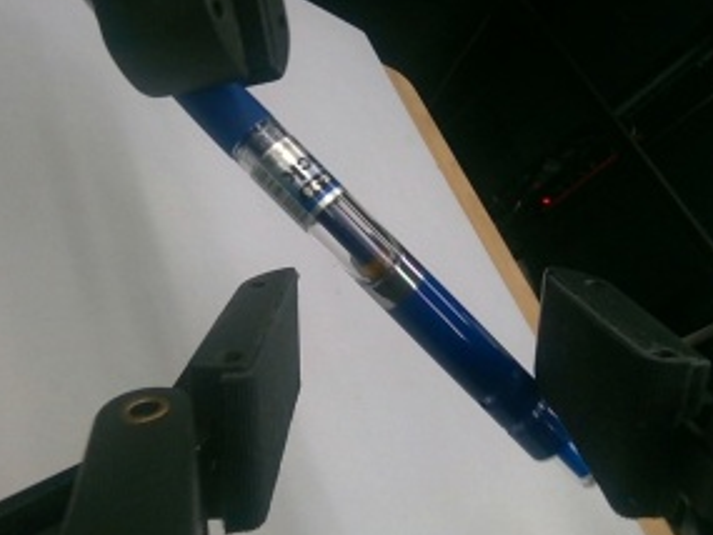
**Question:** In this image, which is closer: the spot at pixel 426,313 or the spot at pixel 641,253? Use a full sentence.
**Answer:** Checking the spot at pixel 426,313 against the spot at pixel 641,253, the one with less depth is the spot at pixel 426,313.

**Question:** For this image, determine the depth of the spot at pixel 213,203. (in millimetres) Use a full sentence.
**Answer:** The spot at pixel 213,203 has a depth from the camera of 286 millimeters.

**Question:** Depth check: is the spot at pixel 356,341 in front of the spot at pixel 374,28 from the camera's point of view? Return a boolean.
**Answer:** true

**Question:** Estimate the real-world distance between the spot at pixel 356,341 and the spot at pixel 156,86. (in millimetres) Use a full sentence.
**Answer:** The segment joining the spot at pixel 356,341 and the spot at pixel 156,86 has a length of 215 millimeters.

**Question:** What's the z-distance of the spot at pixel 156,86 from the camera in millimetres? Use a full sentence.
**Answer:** The camera is separated from the spot at pixel 156,86 by 98 millimeters.

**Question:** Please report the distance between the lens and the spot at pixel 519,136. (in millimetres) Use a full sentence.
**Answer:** The spot at pixel 519,136 appears at a camera distance of 1434 millimeters.

